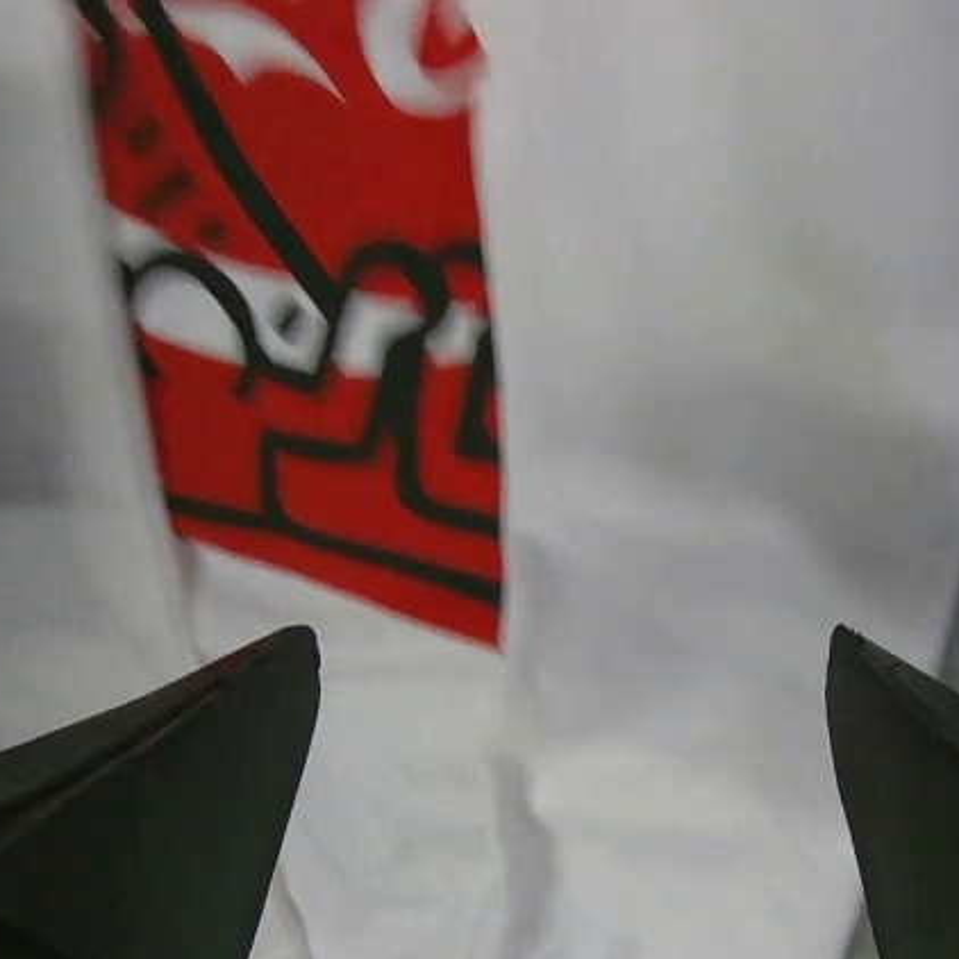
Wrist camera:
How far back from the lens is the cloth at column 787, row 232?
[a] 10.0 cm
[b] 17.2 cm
[b] 17.2 cm
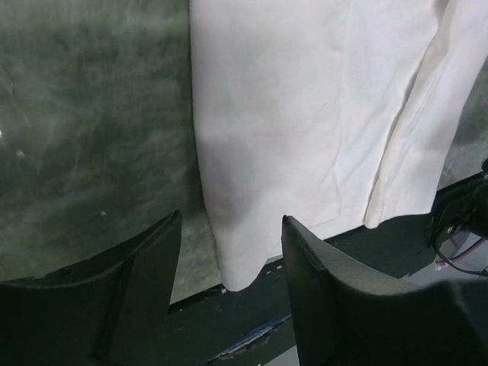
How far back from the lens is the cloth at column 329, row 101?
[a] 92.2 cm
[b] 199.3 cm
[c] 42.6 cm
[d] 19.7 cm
[d] 19.7 cm
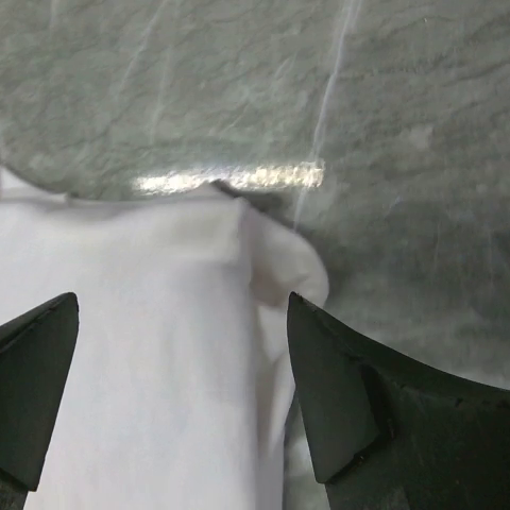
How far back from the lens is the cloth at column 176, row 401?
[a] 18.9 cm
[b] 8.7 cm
[a] 18.9 cm
